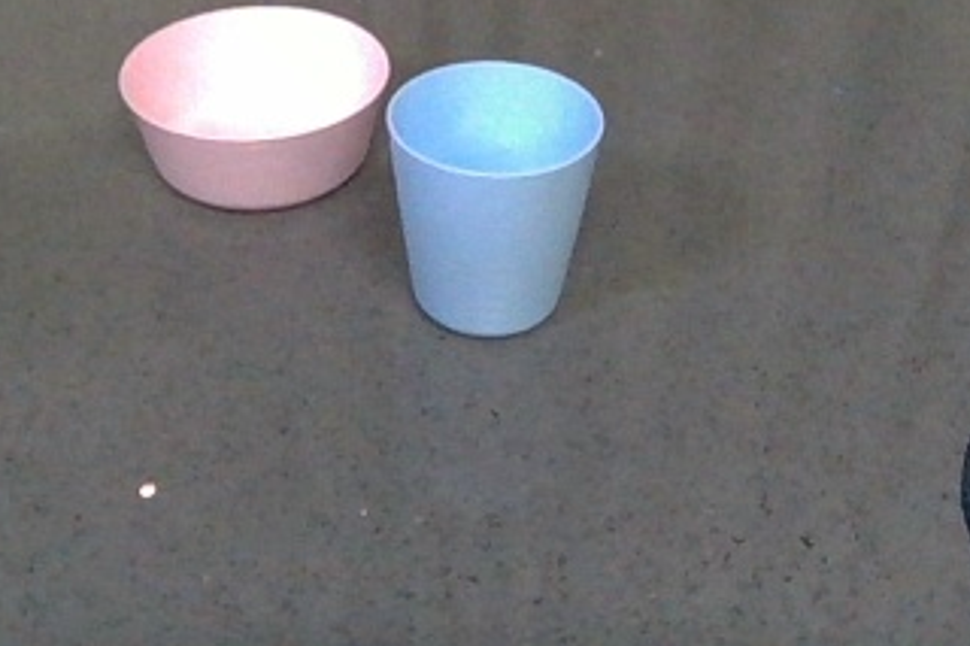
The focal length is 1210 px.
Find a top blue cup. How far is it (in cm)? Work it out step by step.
Location: (492, 141)
Endpoints: (495, 62), (495, 335)
Size in the image = 335 - 62 = 273 px
Real size: about 10.3 cm
Distance = focal length * real size / size in the image = 1210 * 10.3 / 273 = 45.7 cm
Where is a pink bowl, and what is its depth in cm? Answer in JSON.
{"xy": [256, 101], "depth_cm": 59.5}
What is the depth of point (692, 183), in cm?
54.4
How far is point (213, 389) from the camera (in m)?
0.43
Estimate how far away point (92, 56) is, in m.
0.65
